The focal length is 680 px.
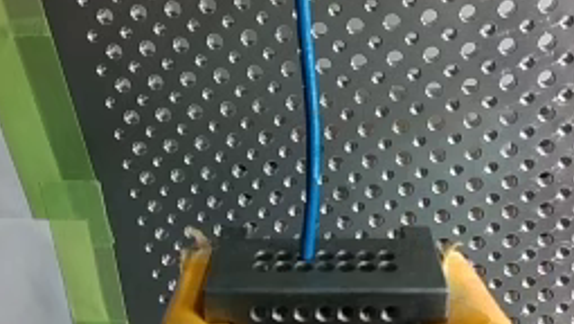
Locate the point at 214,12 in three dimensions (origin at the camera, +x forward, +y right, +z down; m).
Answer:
(0.379, -0.040, -0.083)

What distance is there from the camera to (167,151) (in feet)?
1.371

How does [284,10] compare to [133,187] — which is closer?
[284,10]

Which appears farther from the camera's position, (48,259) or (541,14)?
(48,259)

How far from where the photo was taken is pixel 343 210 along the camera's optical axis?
416 millimetres

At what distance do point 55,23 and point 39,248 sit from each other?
0.156 metres

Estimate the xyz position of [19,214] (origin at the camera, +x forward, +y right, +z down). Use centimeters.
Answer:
(45.3, -17.6, 3.5)

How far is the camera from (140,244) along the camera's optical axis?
0.447 meters

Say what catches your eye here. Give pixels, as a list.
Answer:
- black connector (325, 284)
- blue cable (311, 122)

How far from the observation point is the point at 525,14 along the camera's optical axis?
0.355 metres

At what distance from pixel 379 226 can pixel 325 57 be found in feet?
0.366

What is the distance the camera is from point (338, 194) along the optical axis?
1.365 feet

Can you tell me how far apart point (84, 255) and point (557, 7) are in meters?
0.328

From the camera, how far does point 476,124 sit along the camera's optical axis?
384 millimetres

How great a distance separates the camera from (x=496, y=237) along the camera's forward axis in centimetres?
40.8

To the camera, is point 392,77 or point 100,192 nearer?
point 392,77

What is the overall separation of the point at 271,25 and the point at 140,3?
74mm

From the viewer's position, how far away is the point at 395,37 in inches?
14.57
